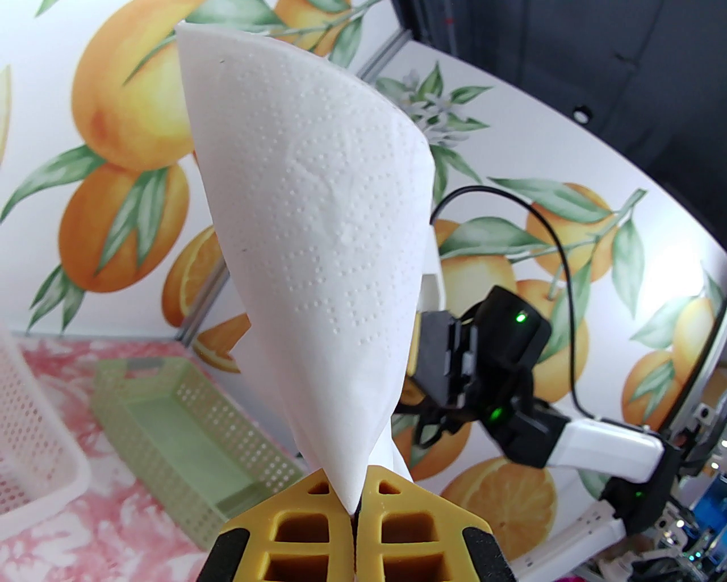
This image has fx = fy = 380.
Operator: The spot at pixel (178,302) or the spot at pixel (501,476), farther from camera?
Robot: spot at pixel (178,302)
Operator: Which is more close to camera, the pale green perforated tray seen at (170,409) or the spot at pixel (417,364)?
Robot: spot at pixel (417,364)
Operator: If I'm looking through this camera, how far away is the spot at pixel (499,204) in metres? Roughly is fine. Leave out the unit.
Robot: 0.71
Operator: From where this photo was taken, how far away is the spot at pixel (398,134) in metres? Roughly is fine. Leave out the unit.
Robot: 0.06
